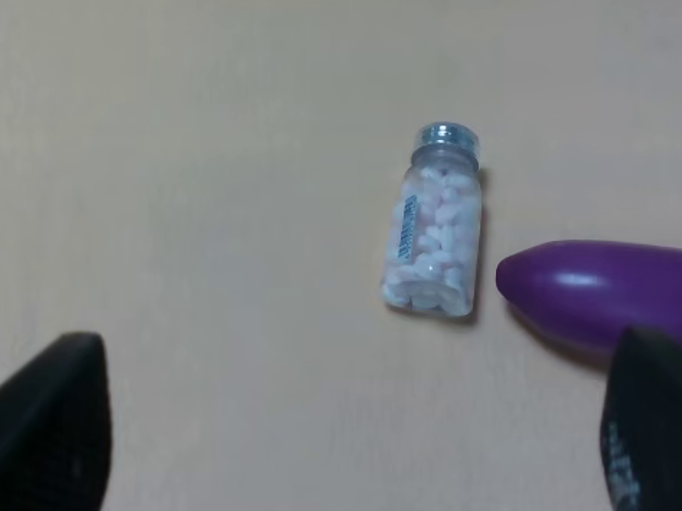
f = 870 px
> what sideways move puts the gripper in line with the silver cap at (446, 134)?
Right by 5.0 cm
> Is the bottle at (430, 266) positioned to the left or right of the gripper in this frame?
Right
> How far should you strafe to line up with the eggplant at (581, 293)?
Right by 9.5 cm
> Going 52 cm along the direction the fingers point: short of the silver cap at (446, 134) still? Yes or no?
No
